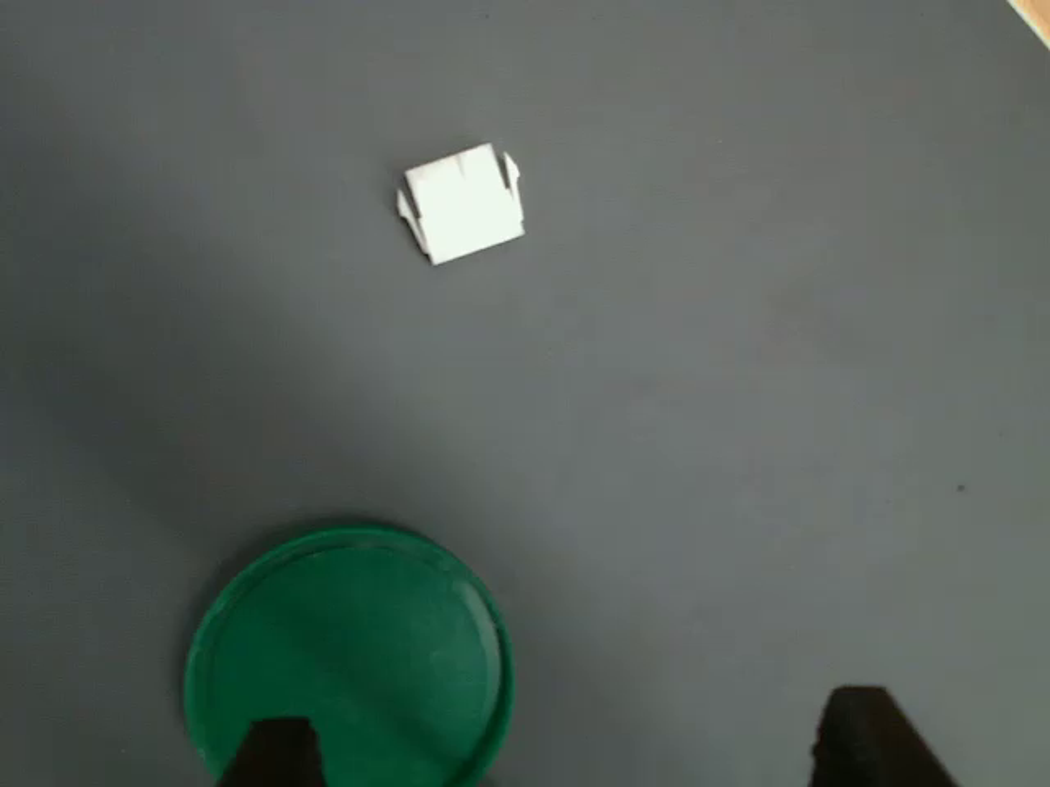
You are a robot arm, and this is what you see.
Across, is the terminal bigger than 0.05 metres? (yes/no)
No
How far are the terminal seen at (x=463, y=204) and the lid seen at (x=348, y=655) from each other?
0.126 metres
